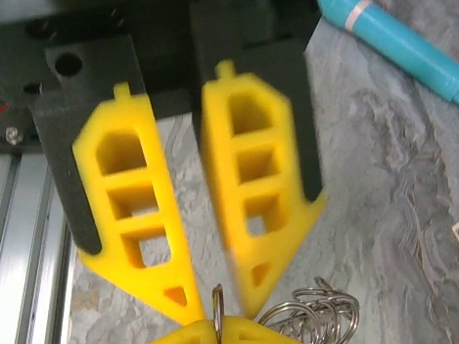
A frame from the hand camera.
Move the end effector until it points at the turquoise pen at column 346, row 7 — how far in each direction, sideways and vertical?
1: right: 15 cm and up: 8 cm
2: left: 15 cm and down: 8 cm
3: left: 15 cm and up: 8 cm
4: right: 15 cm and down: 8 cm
1
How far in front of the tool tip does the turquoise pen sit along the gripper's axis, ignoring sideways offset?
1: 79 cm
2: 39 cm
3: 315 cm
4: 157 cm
2
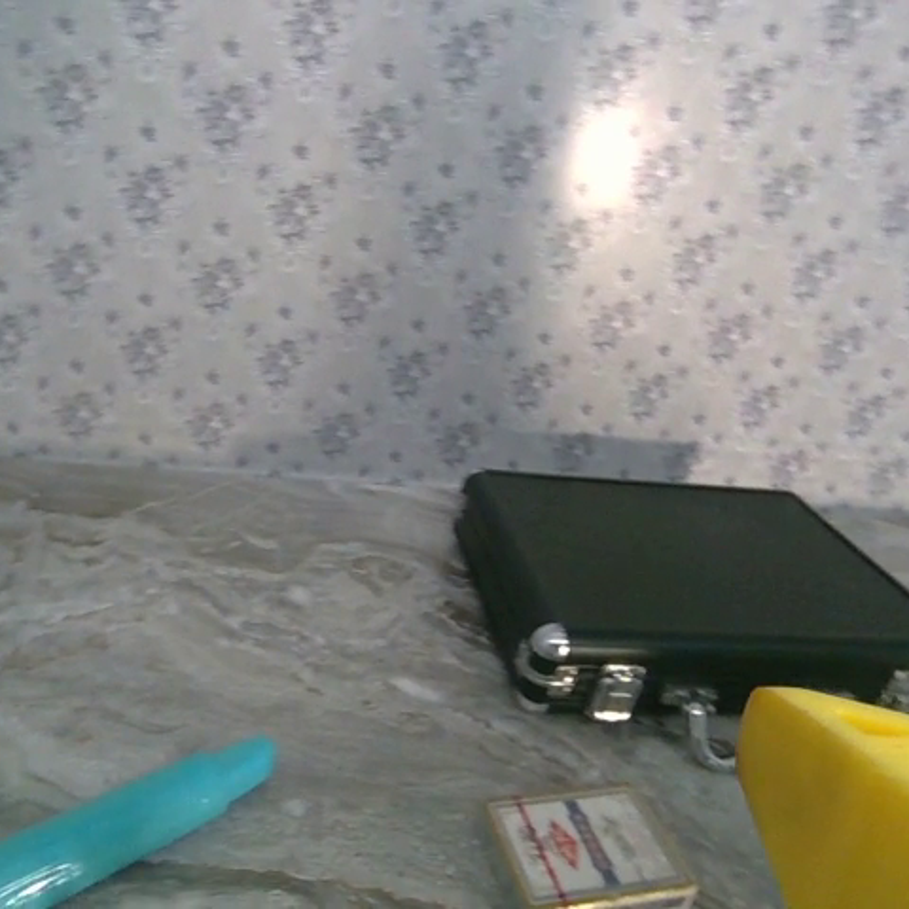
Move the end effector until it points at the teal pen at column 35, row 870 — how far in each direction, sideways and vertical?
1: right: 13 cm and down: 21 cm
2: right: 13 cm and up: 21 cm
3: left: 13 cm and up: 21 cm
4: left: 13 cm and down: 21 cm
4
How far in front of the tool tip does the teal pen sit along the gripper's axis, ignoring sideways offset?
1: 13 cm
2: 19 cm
1
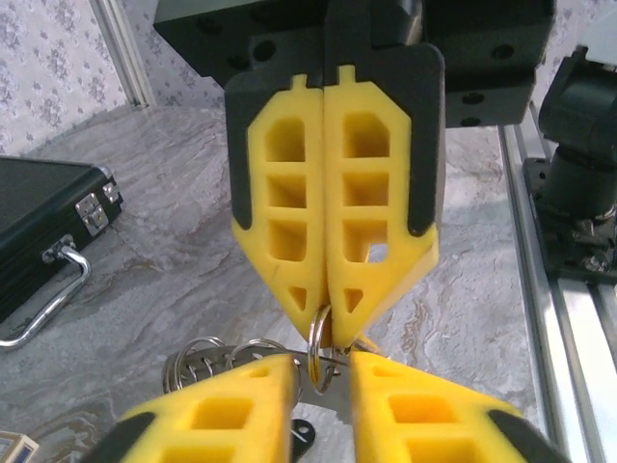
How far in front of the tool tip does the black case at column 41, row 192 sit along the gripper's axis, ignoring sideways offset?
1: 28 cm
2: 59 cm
1
